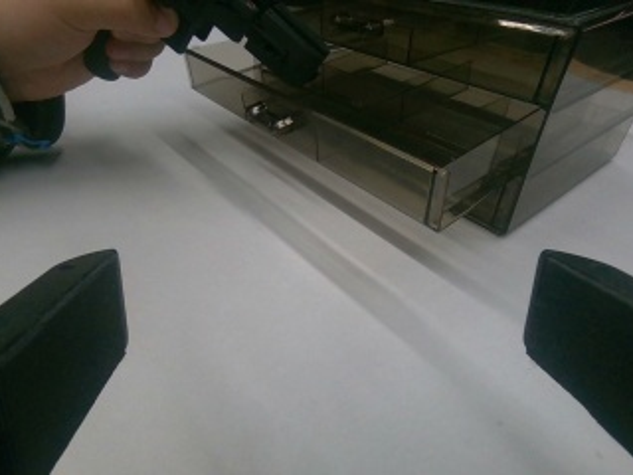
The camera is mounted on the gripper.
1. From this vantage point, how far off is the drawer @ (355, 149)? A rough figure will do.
roughly 20 cm
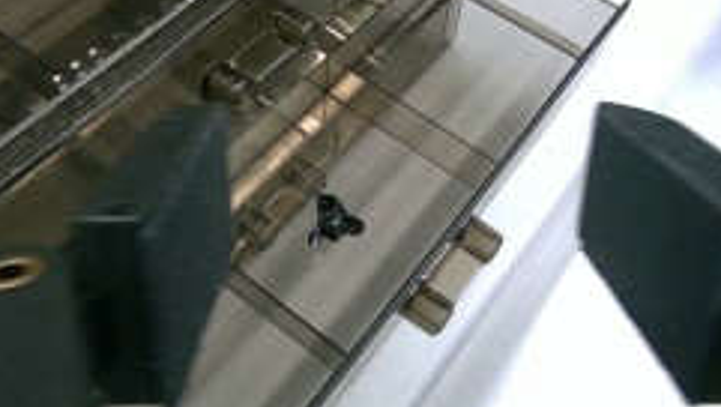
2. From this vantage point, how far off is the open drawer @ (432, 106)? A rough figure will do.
roughly 27 cm
